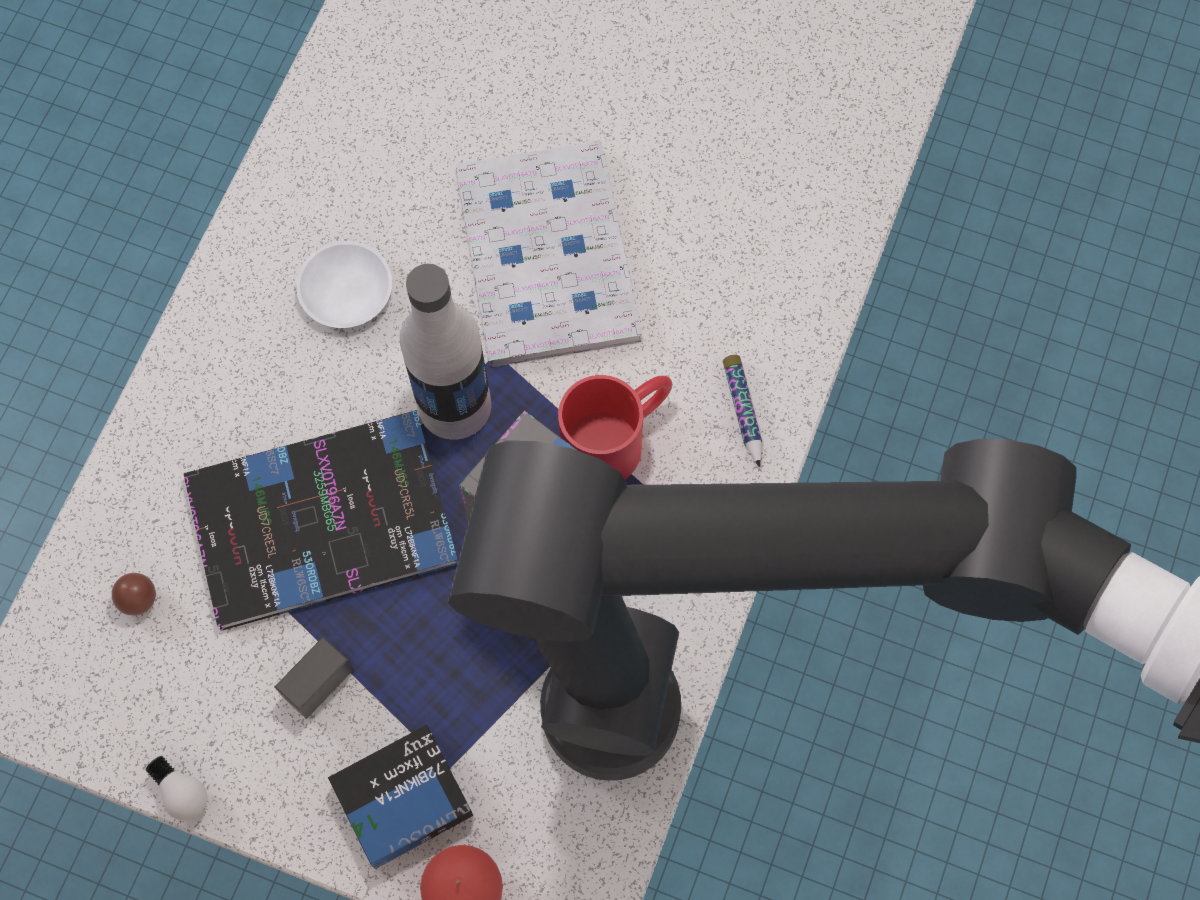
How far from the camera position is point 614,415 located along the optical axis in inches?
56.61

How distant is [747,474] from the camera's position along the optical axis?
4.673 ft

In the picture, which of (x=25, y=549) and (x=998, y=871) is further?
(x=25, y=549)

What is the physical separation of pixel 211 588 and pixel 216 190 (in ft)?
3.61

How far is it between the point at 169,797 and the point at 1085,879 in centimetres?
117.2

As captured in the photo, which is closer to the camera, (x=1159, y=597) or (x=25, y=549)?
(x=1159, y=597)

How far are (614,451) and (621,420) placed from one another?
91 millimetres

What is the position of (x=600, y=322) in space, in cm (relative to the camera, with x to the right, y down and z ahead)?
(0.0, -10.5, 145.4)

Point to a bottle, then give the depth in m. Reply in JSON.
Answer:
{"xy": [444, 357], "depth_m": 1.293}

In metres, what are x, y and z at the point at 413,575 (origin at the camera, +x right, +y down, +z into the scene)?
(-0.147, 0.099, 1.395)

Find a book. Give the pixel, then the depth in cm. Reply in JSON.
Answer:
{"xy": [319, 520], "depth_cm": 139.8}

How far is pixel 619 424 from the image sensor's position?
4.709ft

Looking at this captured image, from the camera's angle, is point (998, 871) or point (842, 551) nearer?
point (842, 551)

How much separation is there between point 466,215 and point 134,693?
0.47 metres

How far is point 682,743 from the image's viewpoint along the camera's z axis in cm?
134.9

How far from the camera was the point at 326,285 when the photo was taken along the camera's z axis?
4.856 ft

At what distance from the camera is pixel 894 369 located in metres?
2.26

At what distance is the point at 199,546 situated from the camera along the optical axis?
139.1 centimetres

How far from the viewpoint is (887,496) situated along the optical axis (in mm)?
1024
